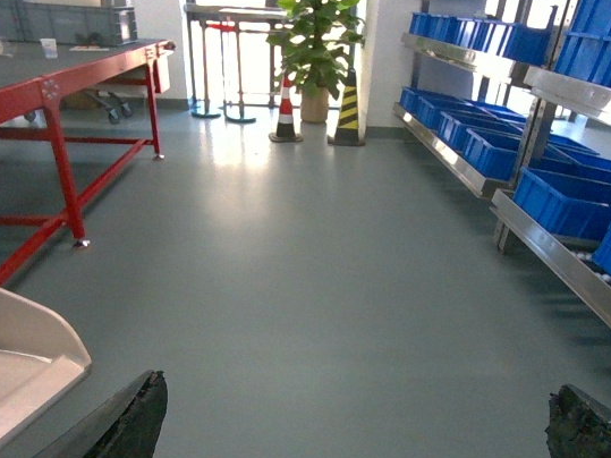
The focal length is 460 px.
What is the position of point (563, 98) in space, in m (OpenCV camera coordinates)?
(0.976, -0.495, 1.713)

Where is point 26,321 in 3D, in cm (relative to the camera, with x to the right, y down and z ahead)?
(-17.3, 5.8, 27.9)

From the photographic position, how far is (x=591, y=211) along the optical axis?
1.77 meters

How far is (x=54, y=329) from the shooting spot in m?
0.28

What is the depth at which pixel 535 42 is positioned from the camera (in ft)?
7.05

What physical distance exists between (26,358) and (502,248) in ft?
7.98

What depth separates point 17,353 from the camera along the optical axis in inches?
11.14

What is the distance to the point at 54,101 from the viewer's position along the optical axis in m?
1.94

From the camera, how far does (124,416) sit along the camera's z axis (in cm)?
8.1

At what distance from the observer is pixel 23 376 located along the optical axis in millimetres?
267

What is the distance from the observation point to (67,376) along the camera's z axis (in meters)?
0.26

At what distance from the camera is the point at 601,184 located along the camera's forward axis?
82.90 inches

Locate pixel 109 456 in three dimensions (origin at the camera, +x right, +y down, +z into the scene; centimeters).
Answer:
(-3.4, 3.9, 7.6)
